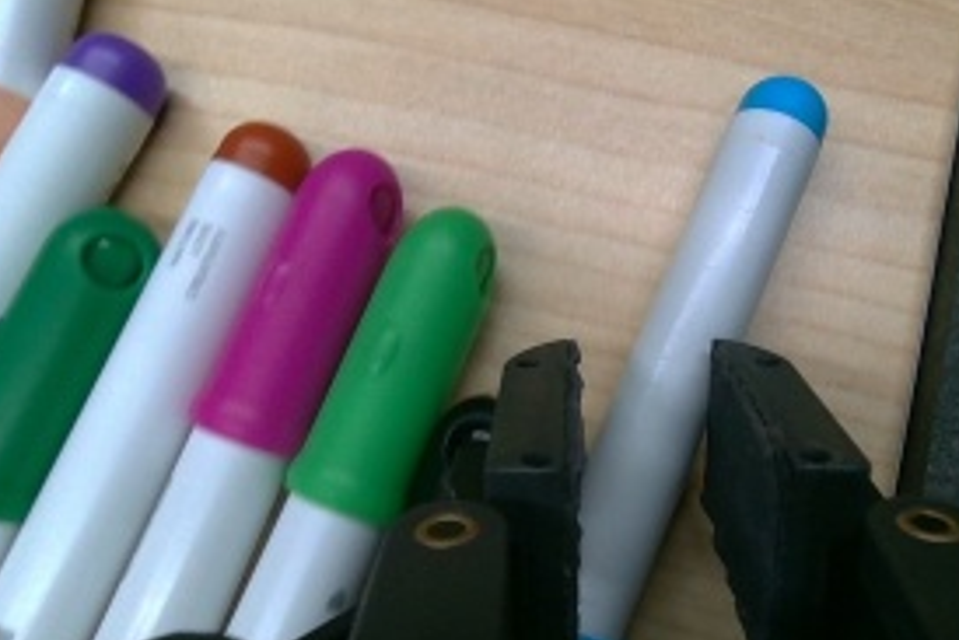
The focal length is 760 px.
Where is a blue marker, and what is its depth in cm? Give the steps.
Location: (715, 281)
Edges: (614, 405), (699, 438)
Size in pixels = √((699 - 614)² + (438 - 405)²) = 91 px
Real size ≈ 1.1 cm
Distance from the camera = focal length · real size / size in pixels = 760 · 1.1 / 91 = 9.2 cm
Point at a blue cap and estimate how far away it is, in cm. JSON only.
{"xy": [785, 96], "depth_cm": 10.3}
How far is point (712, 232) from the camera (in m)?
0.098
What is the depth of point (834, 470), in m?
0.069
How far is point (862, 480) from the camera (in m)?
0.070
